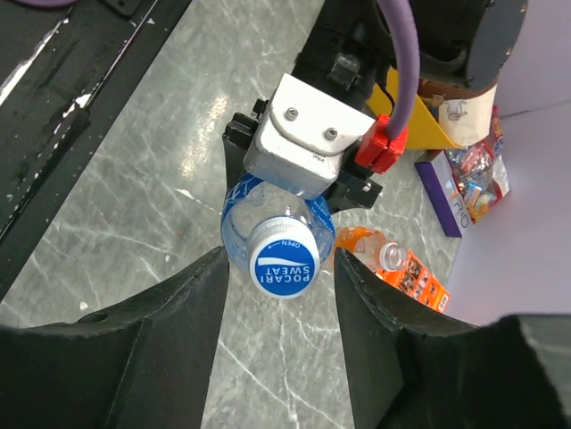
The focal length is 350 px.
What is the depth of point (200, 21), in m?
0.474
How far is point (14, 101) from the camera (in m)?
0.366
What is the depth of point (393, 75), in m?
0.520
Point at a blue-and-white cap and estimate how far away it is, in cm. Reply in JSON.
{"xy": [282, 246], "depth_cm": 13.9}
